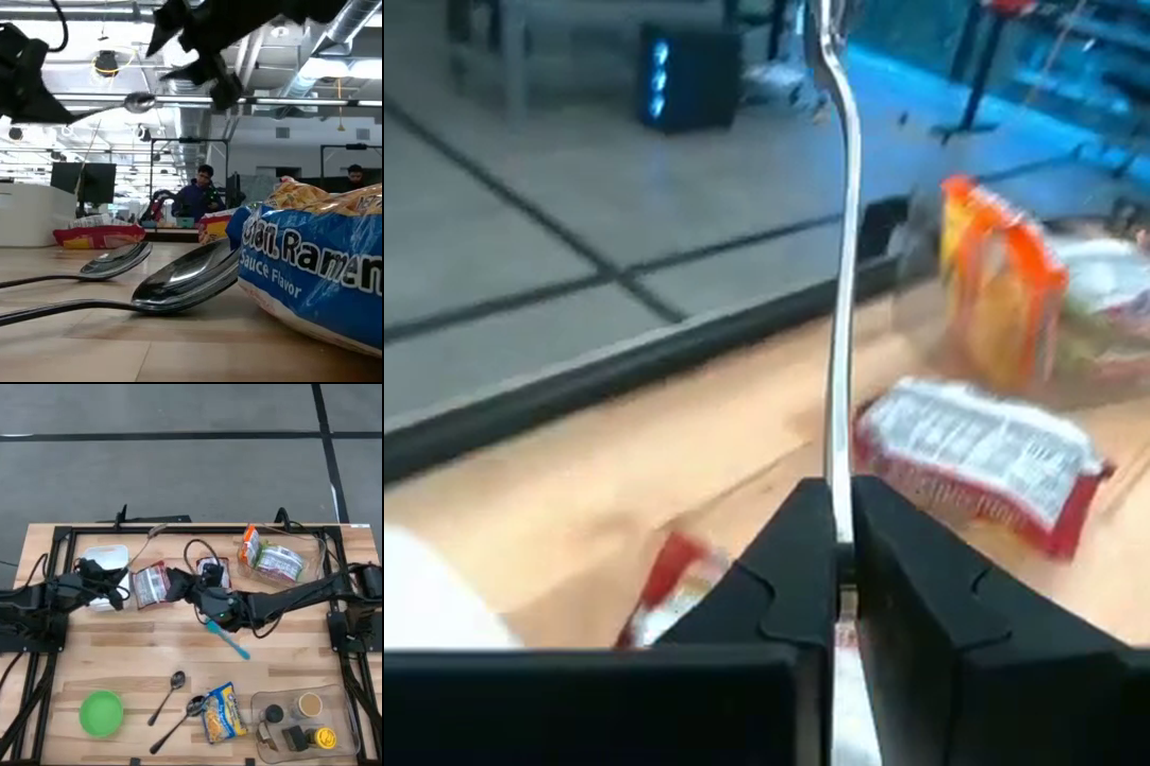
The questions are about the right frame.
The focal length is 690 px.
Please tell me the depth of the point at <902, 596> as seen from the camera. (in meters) It's 0.072 meters away.
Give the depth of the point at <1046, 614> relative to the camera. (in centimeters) The depth is 6.4 centimeters.
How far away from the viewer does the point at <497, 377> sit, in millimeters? About 1810 millimeters from the camera.
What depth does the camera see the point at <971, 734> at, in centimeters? Depth: 5.4 centimeters.
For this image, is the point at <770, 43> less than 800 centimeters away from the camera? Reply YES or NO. YES
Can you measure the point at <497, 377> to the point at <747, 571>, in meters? About 1.872 meters.
